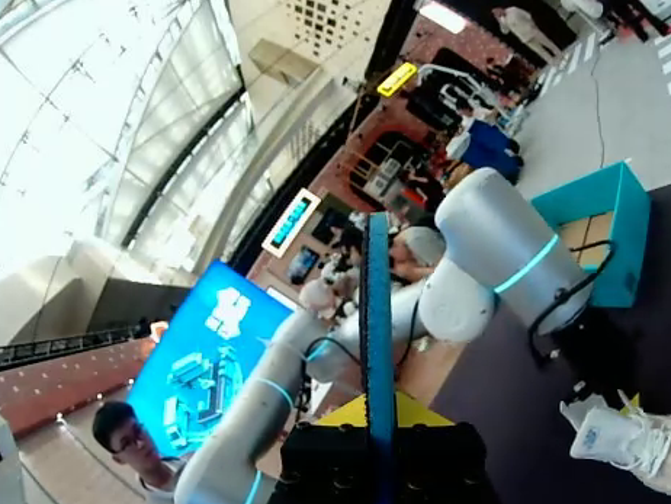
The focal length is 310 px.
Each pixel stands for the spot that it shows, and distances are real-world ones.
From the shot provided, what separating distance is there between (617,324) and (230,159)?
7.04 m

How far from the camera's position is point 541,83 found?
4268mm

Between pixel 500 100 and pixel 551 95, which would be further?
pixel 500 100

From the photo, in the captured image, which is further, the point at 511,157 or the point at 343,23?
the point at 343,23

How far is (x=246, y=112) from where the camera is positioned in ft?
20.31

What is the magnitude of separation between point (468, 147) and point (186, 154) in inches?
204.61

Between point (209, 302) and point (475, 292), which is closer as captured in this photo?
point (475, 292)

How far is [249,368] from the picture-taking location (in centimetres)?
138.5

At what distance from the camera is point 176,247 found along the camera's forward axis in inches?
237.27

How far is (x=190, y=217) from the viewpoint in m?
6.11

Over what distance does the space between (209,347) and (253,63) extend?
6.30 m

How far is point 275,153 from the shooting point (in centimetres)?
645.4

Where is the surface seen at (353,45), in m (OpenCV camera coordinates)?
(0.193, -4.476, 5.541)

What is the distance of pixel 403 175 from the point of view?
559.6 centimetres

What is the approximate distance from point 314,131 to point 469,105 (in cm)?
379.2

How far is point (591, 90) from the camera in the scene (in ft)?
7.58

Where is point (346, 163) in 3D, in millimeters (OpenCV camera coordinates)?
(217, -2125, 7142)
